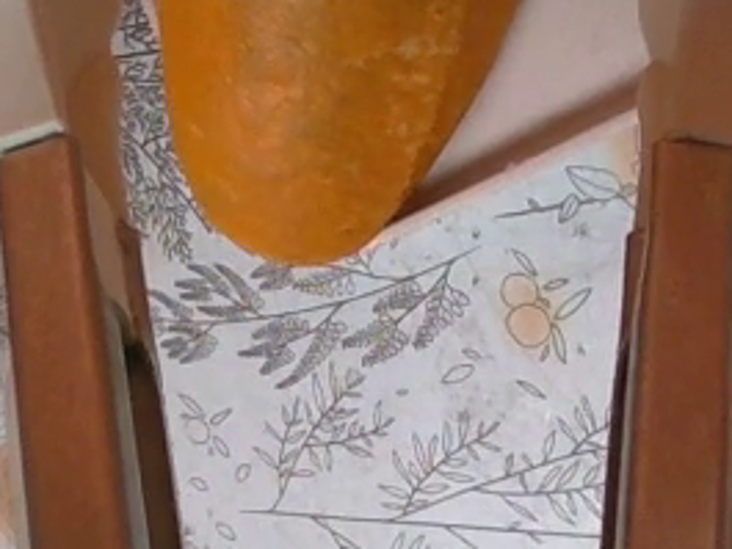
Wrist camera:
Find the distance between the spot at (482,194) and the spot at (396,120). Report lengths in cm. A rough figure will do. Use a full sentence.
Between the spot at (482,194) and the spot at (396,120), the distance is 3 centimetres.
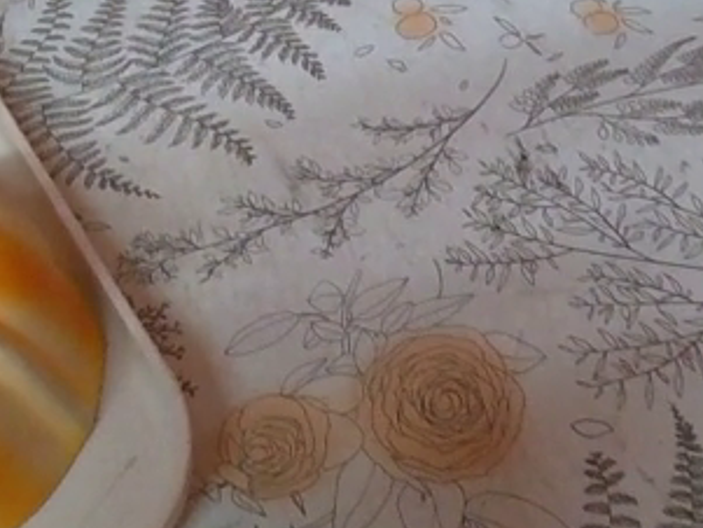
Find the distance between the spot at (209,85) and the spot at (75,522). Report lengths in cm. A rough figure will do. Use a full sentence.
Between the spot at (209,85) and the spot at (75,522), the distance is 14 centimetres.
